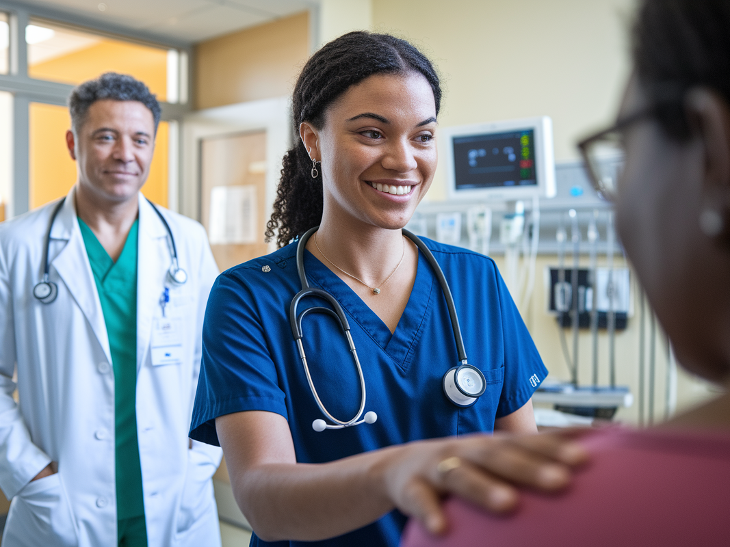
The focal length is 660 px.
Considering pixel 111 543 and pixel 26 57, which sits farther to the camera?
pixel 26 57

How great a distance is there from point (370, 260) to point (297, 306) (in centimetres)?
18

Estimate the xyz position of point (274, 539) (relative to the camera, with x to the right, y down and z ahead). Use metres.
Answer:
(-0.11, 0.34, 0.84)

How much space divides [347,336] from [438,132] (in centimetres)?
174

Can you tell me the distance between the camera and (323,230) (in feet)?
3.91

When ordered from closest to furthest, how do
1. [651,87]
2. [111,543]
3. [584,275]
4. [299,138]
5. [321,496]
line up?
[651,87], [321,496], [299,138], [111,543], [584,275]

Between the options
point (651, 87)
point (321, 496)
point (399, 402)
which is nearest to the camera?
point (651, 87)

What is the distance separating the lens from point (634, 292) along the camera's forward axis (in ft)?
8.86

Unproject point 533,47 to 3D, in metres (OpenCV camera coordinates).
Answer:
(0.78, -1.05, 3.05)

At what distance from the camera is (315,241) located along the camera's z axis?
120cm

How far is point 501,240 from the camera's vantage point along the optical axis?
2733 mm

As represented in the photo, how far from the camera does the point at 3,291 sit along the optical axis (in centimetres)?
183

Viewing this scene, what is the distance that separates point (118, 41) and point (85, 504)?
9.42 feet

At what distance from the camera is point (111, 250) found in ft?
6.62

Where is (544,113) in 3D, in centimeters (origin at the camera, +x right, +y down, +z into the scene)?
(83, -73, 303)

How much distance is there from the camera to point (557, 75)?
298cm

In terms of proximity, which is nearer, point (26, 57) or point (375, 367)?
point (375, 367)

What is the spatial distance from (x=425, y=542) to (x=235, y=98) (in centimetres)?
370

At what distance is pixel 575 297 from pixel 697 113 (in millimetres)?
2310

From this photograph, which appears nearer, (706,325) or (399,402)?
(706,325)

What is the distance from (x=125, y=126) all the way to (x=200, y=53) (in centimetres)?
224

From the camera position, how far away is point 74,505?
1718 millimetres

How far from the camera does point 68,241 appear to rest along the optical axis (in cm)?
193
